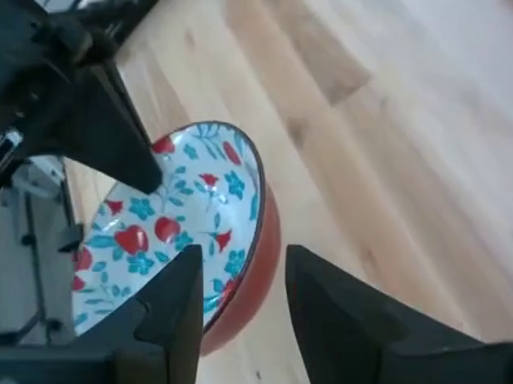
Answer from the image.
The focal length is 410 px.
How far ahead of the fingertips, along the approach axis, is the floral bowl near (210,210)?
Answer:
roughly 4.2 inches
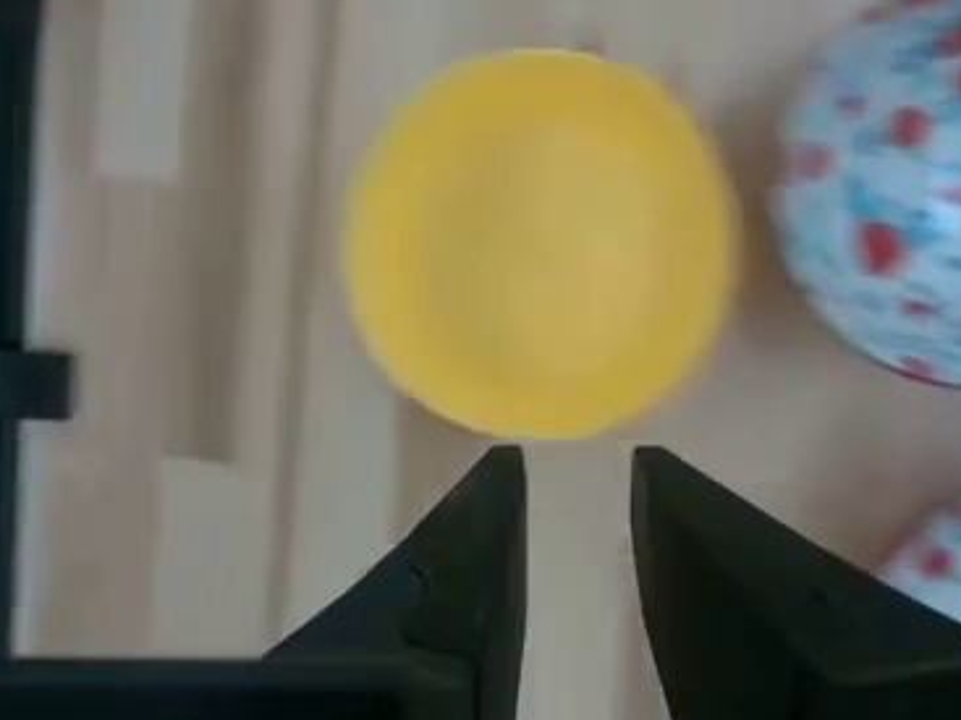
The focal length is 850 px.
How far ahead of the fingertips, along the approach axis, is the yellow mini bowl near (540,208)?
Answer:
roughly 7.9 inches
